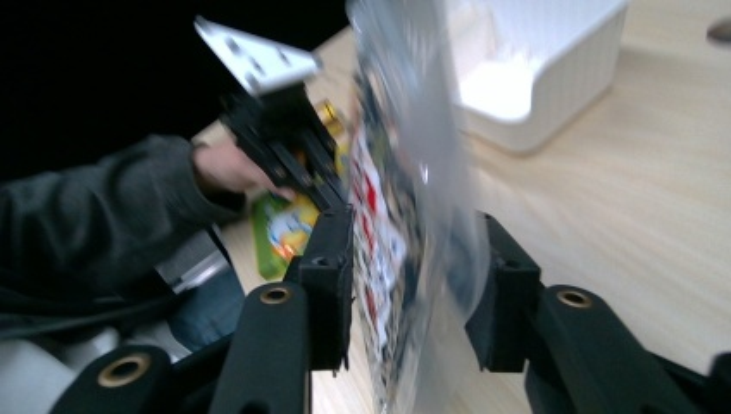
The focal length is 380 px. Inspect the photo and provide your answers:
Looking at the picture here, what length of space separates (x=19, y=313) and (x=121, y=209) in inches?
6.43

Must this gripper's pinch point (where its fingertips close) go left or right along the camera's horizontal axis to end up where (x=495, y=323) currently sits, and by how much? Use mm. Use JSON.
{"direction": "right", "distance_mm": 18}

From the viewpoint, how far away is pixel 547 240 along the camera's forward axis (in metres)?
0.286

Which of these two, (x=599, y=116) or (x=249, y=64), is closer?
(x=249, y=64)

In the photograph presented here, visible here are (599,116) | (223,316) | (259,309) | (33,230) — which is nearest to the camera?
(259,309)

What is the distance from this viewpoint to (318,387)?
0.286 meters

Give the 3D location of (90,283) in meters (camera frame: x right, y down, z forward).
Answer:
(-0.341, 0.095, 0.461)

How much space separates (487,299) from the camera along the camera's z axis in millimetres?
79

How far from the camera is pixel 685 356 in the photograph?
210 mm

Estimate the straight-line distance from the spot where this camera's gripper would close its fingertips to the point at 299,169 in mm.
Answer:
205

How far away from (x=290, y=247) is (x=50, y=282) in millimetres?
315

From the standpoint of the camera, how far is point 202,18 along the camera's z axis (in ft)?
3.504

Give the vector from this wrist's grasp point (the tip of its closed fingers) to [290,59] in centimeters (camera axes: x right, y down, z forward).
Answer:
(-6.6, -11.9, 17.3)

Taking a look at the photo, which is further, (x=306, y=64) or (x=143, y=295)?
(x=143, y=295)

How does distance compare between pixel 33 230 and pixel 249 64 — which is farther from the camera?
pixel 33 230

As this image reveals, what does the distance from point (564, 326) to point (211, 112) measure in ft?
4.316

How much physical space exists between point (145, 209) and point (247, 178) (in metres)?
0.123

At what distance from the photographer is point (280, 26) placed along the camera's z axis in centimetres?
116.7

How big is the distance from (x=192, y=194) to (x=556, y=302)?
0.391 meters

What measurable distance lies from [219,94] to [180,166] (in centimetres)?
90.9

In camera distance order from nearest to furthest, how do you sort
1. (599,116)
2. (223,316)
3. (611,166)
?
1. (611,166)
2. (599,116)
3. (223,316)

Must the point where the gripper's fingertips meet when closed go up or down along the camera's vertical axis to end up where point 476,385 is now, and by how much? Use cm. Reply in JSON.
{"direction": "down", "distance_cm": 11.0}

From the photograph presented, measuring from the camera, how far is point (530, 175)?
0.332 metres

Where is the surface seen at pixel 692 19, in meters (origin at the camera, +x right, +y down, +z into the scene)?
(0.328, -0.188, 0.375)

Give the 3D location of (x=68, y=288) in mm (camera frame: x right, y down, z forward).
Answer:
(-370, 102, 462)

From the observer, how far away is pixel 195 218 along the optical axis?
0.411 m

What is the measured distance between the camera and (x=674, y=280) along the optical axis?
0.236 metres
